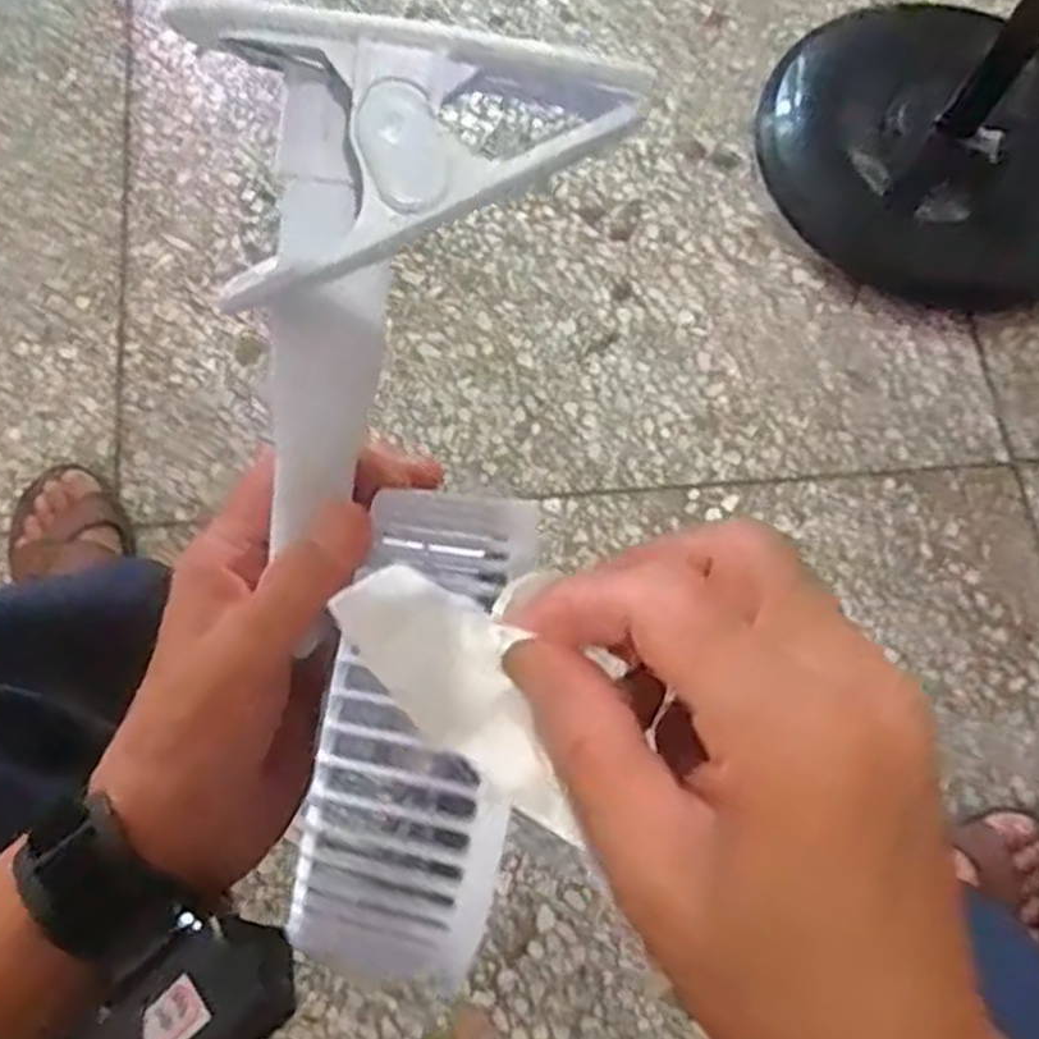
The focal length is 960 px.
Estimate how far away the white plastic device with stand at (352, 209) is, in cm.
26.2
